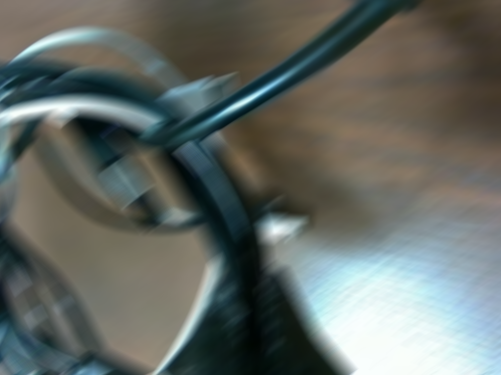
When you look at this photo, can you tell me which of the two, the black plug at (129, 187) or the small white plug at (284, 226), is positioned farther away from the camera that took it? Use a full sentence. Of the black plug at (129, 187) and the small white plug at (284, 226), the one sitting further away is the small white plug.
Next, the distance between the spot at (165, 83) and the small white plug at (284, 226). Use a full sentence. As the crow flies, the spot at (165, 83) to the small white plug at (284, 226) is 14.2 centimetres.
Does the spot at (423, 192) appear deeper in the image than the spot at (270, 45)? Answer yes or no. No.
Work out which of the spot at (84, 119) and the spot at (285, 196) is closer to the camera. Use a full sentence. Between the spot at (84, 119) and the spot at (285, 196), the one more in the foreground is the spot at (84, 119).
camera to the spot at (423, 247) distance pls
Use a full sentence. Seen from the camera, the spot at (423, 247) lies at a depth of 15.7 centimetres.
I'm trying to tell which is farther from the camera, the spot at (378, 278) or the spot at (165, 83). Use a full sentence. Of the spot at (378, 278) and the spot at (165, 83), the camera is farther from the spot at (165, 83).
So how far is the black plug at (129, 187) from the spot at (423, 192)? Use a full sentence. The real-world distance between the black plug at (129, 187) and the spot at (423, 192) is approximately 12.8 centimetres.
